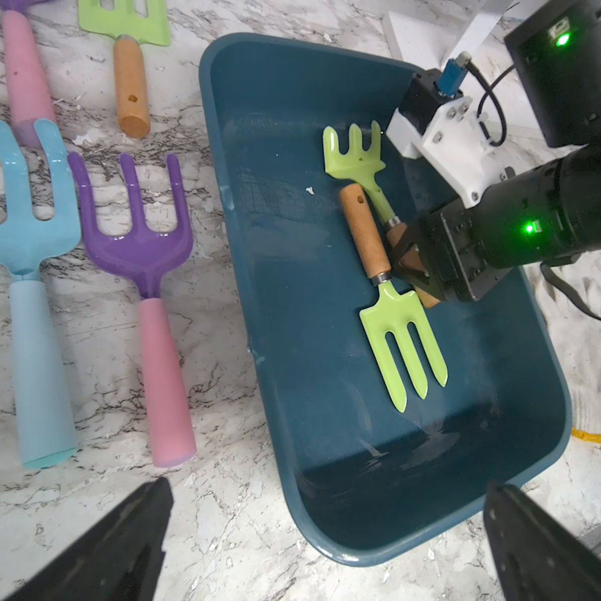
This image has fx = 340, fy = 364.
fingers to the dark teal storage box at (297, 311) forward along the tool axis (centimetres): 18.8
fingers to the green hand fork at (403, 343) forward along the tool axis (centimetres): 19.8
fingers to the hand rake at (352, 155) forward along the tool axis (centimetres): 29.8
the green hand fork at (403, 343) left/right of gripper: right
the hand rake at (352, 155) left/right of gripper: right
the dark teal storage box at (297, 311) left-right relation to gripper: left
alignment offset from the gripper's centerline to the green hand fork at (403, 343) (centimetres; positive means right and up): (7.0, -8.0)
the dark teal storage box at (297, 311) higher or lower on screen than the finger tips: higher
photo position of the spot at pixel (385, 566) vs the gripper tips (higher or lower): lower
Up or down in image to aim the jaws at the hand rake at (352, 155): up
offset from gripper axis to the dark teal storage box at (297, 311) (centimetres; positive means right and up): (-2.3, -4.4)
